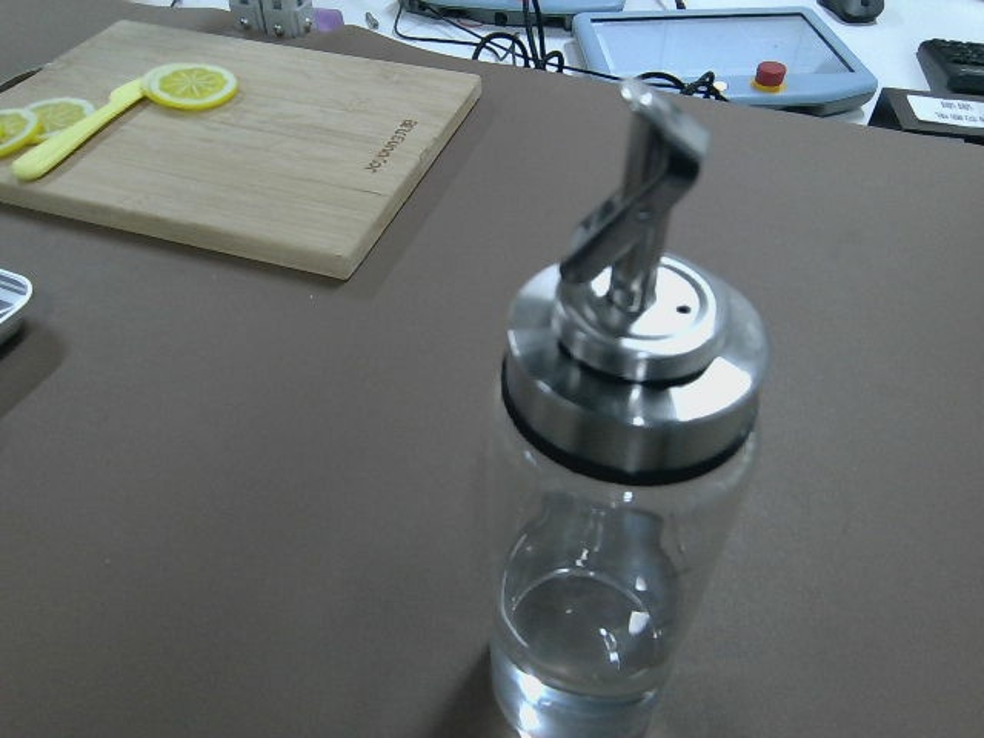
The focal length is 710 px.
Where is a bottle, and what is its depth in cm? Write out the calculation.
Location: (623, 446)
Edges: (498, 395), (755, 436)
Size in the image = √((755 − 498)² + (436 − 395)²) = 260 px
Actual size ≈ 5.1 cm
Depth = focal length × actual size ÷ size in the image = 710 × 5.1 ÷ 260 = 13.9 cm
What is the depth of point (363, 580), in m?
0.277
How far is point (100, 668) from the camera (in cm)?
25.2
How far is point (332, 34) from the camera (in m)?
0.615
